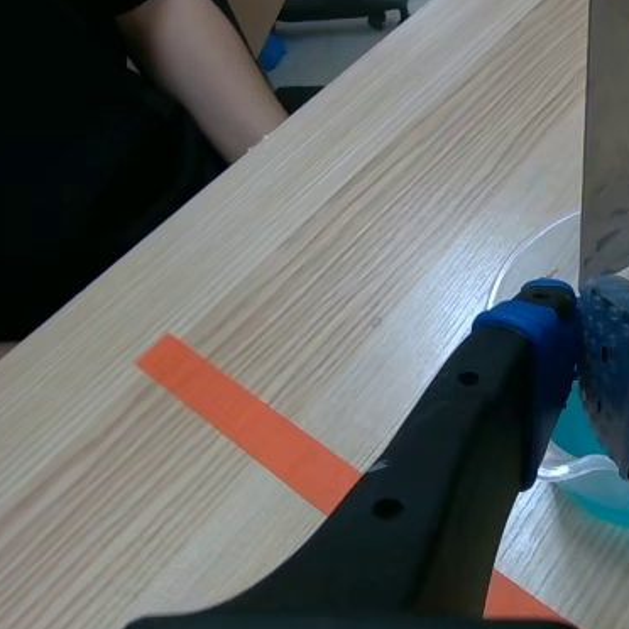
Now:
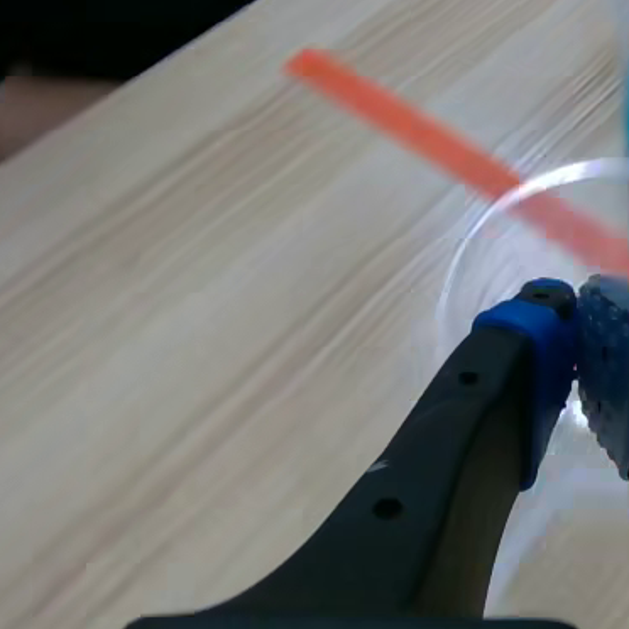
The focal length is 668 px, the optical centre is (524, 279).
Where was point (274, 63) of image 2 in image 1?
[123, 363]
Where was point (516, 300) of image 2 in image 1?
on the gripper
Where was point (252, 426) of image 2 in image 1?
out of view
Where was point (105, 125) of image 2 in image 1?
out of view
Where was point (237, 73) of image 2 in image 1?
[78, 382]
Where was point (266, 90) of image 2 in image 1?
[111, 406]
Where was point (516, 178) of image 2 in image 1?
hidden
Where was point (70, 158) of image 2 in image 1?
out of view
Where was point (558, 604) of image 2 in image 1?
out of view
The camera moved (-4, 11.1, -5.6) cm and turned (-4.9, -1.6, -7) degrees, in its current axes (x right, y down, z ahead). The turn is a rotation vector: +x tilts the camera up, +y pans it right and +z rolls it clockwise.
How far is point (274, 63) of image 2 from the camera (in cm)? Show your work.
In image 1: (123, 363)
Lens distortion: small
With the camera's turn undone = (123, 363) rotated by (4.9, 1.6, 7) degrees = (146, 257)
Parallax in y = 257 − 63 = 194 px
Pixels from centre = 257 − 279 = -22 px
Depth = (focal length × move down − pixels from centre × move ahead) ÷ parallax = (668 × 11.1 − (-22) × (-5.6)) ÷ 194 = (7414.8 − 123.2) ÷ 194 = 7291.6 ÷ 194 = 37.6 cm
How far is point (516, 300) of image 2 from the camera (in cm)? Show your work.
In image 1: it moves with the camera, so can't triangulate
Depth by eye ≈ 10.8 cm
